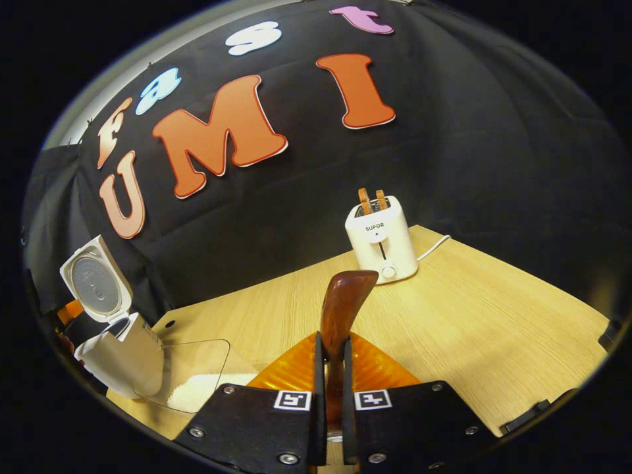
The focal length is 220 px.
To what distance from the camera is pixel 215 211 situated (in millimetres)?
650

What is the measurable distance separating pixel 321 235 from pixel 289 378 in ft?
2.095

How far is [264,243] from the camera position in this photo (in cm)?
71.2

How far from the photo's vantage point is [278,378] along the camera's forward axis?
0.265ft

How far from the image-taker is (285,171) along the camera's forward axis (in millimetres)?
615

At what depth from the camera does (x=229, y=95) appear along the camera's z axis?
48.0 centimetres

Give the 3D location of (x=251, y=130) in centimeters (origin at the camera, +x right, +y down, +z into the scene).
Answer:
(-20.0, -36.4, 54.5)

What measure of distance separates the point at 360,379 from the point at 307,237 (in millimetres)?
639

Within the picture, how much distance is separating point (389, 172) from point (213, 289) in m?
0.833

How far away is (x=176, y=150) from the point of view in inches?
21.33

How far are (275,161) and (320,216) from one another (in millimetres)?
245

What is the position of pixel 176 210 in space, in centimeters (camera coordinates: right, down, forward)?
(-50.1, -10.9, 63.6)

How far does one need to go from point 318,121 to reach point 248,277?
26.00 inches

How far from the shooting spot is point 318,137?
0.575m

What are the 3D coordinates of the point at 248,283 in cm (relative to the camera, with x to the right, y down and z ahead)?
(-26.4, 20.2, 77.5)

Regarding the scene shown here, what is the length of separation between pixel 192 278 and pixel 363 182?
0.771m

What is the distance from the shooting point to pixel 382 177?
64.2 centimetres

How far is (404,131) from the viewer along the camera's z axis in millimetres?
577
